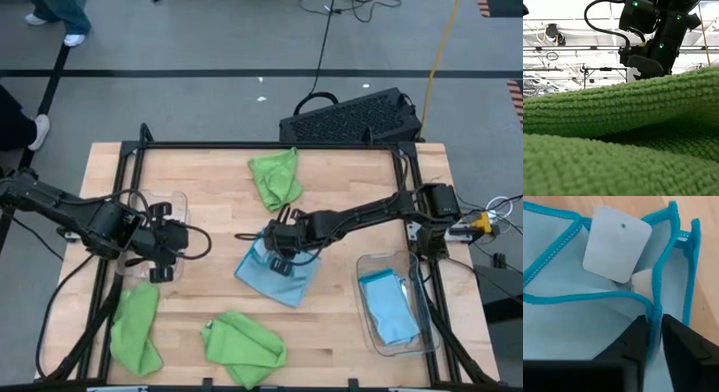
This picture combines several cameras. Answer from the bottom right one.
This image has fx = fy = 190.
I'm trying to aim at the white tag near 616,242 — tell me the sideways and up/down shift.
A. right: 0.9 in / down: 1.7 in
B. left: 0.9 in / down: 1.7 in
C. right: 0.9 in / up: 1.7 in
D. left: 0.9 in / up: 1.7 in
D.
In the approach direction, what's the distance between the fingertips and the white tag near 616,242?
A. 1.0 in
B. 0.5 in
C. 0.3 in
A.
